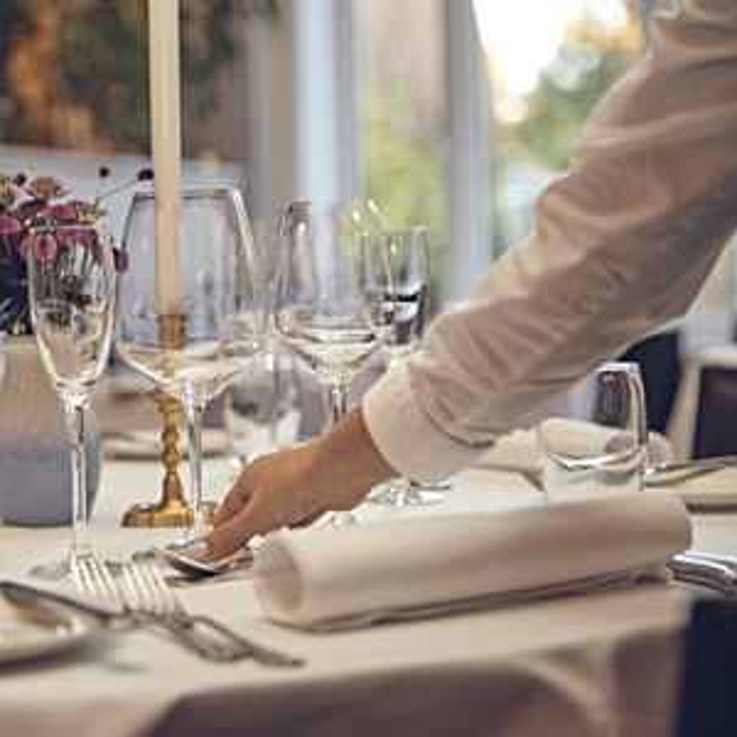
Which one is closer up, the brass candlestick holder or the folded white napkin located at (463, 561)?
The folded white napkin is closer.
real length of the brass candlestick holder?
It's about 14 centimeters long.
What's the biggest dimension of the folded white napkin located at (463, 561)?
It's about 23 centimeters long.
